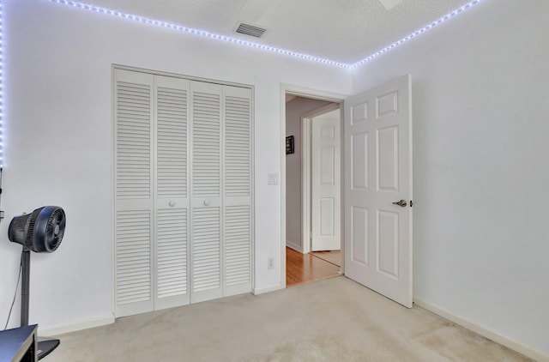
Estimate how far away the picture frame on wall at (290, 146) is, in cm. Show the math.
Edges: (290, 135), (290, 154)
Real size ≈ 32.0 cm
Size in pixels = 154 − 135 = 19 px
Focal length ≈ 260 px
Depth = focal length × real size / size in pixels = 260 × 32.0 / 19 = 437.9 cm
